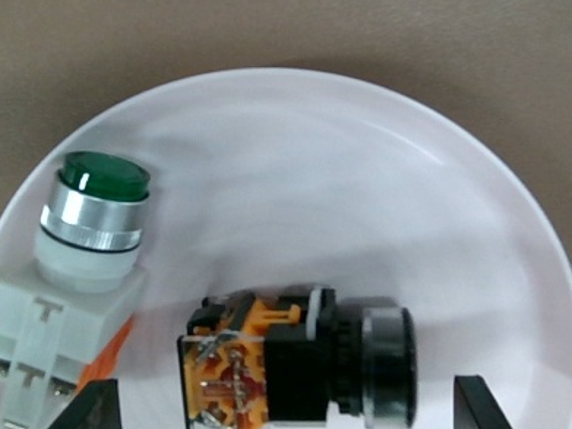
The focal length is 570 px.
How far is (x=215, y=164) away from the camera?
17.1cm

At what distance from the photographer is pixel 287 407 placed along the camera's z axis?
16.3 centimetres

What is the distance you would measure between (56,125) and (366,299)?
0.111 m

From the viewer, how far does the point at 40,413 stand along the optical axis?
161 mm

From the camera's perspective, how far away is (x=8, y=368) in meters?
0.160

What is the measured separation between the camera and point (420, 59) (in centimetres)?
16.1

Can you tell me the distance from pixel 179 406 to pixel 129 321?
0.036 m

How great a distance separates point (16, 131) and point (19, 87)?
0.014 m

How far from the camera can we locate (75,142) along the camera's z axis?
6.22 inches

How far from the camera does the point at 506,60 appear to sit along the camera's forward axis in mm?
159

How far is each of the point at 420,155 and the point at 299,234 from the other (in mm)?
45

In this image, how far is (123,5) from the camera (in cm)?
16.4

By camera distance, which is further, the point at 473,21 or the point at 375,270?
the point at 375,270

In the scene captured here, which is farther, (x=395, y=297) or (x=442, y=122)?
(x=395, y=297)

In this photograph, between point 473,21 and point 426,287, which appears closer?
point 473,21

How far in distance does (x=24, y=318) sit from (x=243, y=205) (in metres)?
0.067

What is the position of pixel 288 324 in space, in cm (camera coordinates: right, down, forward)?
(0.1, 3.1, 16.6)

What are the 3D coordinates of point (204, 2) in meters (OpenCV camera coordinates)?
(-0.024, -0.061, 0.162)

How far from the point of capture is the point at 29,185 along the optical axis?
160 millimetres

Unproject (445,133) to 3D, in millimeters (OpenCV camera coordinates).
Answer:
(44, -22, 153)

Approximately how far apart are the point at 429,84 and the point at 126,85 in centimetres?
9.1
